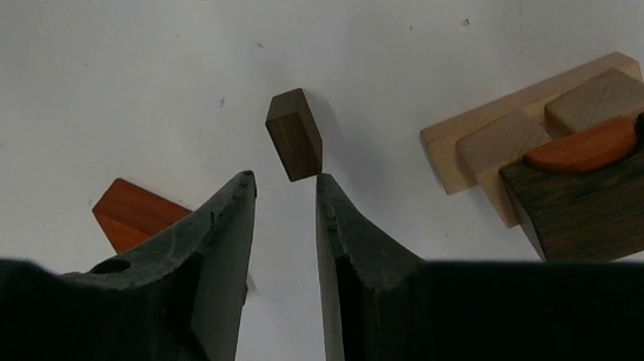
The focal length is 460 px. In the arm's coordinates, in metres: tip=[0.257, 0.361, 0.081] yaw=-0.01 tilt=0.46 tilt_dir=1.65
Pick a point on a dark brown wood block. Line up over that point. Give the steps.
Dark brown wood block: at (292, 127)
Where the gripper would land: (293, 129)
Offset right in the picture ≈ 0.000 m
Offset up in the picture ≈ 0.001 m
Picture right, in the arm's axes = (cos(yaw), sin(yaw)) = (cos(-0.01), sin(-0.01)) = (1.000, -0.010)
Picture up, in the arm's axes = (-sin(yaw), cos(yaw)) = (0.010, 1.000)
Move = offset right × picture right + offset up × picture up = 0.000 × (1.000, -0.010) + 0.001 × (0.010, 1.000) = (0.000, 0.001) m
Goal = tip + move = (0.257, 0.361) + (0.000, 0.001) = (0.257, 0.362) m
Length of the move = √(0.000² + 0.001²) = 0.001 m
Already lined up (within 0.02 m)? 0.001 < 0.02, so yes
